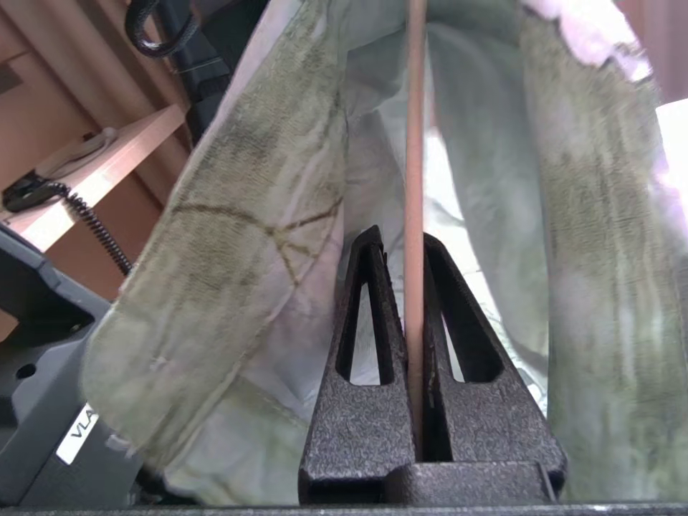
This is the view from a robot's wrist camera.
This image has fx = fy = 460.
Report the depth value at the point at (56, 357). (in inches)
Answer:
roughly 7.9 in
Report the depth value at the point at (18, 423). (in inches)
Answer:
roughly 6.9 in
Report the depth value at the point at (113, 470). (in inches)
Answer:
roughly 8.2 in
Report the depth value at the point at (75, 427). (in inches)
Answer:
roughly 7.7 in
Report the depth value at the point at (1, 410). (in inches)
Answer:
roughly 7.0 in
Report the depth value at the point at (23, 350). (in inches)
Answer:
roughly 8.1 in
